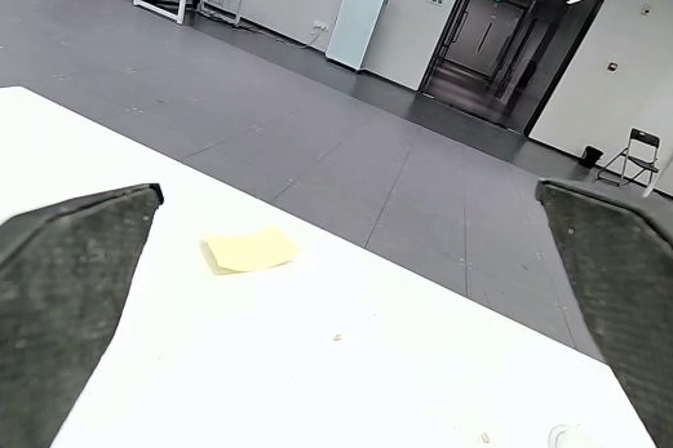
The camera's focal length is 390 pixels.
- I'd like the distance from the camera to the yellow note. (Unit: mm) Return JSON.
- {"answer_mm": 381}
- I'd like the distance from the camera to the white table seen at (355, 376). (Unit: mm) Return JSON.
- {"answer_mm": 297}
- I'm curious how long the yellow note is. (Unit: mm) Return JSON.
- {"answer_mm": 88}
